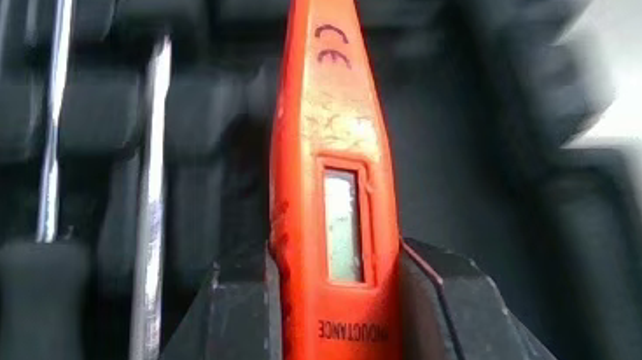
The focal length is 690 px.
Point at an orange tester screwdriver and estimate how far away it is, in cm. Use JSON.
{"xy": [333, 156], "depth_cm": 9.5}
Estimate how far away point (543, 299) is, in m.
0.139
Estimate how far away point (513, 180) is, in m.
0.149
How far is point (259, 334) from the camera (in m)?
0.071
